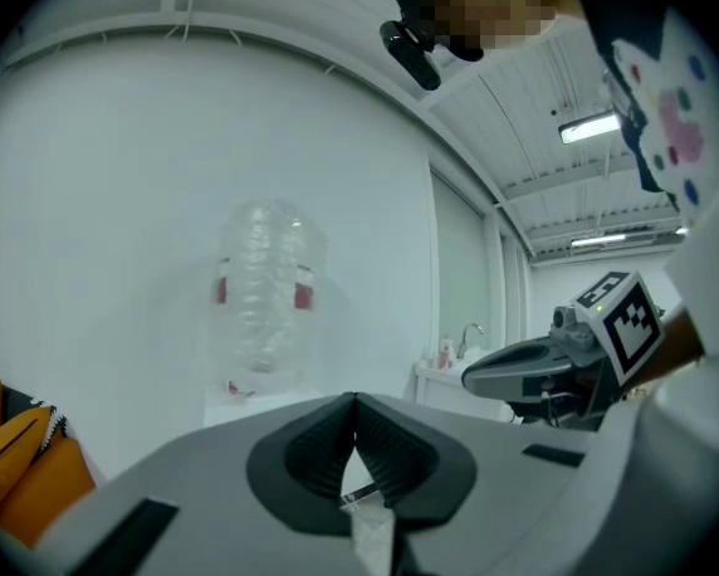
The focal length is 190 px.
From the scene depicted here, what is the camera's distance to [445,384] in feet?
2.820

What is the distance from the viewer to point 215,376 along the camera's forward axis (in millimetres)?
326

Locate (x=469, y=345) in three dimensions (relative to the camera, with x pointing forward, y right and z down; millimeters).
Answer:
(1710, 1106, 560)

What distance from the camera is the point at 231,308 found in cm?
32.9

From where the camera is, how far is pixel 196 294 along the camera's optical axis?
482mm

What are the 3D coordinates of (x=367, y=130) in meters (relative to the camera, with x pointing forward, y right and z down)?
(1.023, 0.062, -1.008)

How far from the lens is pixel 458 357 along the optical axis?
49.38 inches

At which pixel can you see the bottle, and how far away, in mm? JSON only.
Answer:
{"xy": [267, 296], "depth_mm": 353}

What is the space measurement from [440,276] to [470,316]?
68.4 cm

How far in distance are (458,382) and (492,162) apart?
250.7 centimetres

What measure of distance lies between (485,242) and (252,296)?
9.775ft

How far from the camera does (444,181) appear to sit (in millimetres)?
1847

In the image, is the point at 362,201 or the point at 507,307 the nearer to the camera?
the point at 362,201

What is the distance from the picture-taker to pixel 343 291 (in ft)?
2.624

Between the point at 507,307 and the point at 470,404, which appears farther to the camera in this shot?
the point at 507,307

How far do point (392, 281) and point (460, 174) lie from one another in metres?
1.746

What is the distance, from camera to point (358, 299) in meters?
0.840

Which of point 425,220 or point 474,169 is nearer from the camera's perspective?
point 425,220
